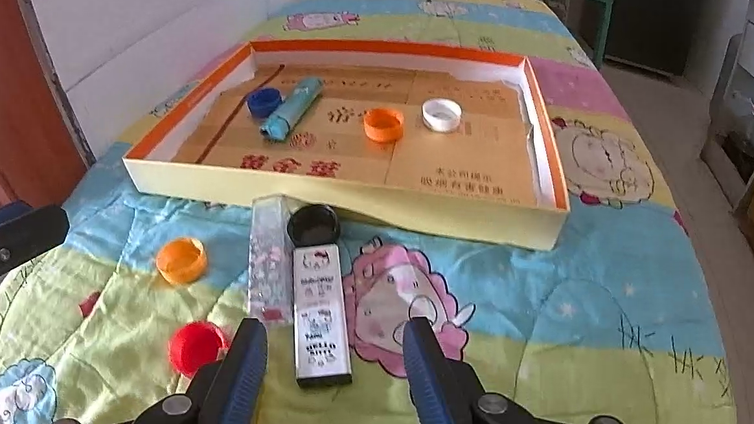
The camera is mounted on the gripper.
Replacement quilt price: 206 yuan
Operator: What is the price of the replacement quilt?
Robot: 206 yuan
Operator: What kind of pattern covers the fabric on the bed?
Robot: It has colourful patches printed with cartoon sheep-like characters.
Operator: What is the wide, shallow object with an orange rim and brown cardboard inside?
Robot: A shallow box or tray
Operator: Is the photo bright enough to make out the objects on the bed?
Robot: Yes, the scene is lit well enough to see the objects clearly.
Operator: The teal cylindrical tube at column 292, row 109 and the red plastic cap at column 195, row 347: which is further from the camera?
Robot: The teal cylindrical tube.
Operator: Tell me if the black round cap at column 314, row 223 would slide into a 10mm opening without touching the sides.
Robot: No.
